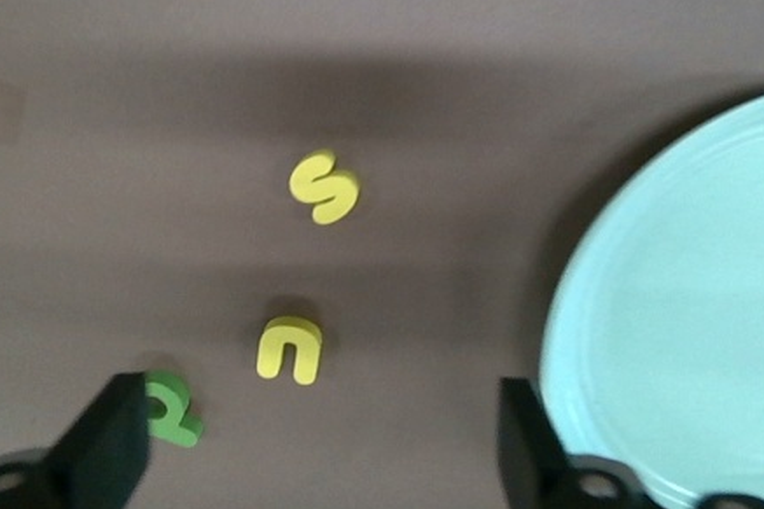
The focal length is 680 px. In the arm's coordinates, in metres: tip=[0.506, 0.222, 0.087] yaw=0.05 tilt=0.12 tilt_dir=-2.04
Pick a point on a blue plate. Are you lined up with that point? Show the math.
Blue plate: pixel (736, 340)
Going straight down, the gripper lands at: (357, 258)
Error right in the image: about 0.141 m
Error up in the image: about -0.030 m
Image right, in the arm's axes = (cos(yaw), sin(yaw)) = (cos(0.05), sin(0.05)) = (0.999, 0.050)
Image up, in the arm's axes = (-sin(yaw), cos(yaw)) = (-0.050, 0.999)
Move = error right * image right + error up * image up = 0.141 * (0.999, 0.050) + (-0.030) * (-0.050, 0.999) = (0.142, -0.023) m
New position = tip + move = (0.506, 0.222) + (0.142, -0.023) = (0.648, 0.199) m
Distance to move = sqrt(0.142^2 + (-0.023)^2) = 0.144 m
Lined up (within 0.02 m)? 0.144 >= 0.02, so no
